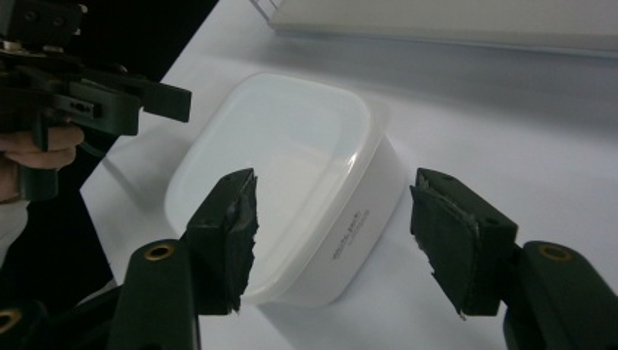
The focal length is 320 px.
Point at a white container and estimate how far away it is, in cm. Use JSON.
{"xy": [292, 127], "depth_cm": 16.5}
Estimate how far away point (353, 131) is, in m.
0.140
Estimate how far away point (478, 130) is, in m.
0.177
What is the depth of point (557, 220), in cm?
14.0
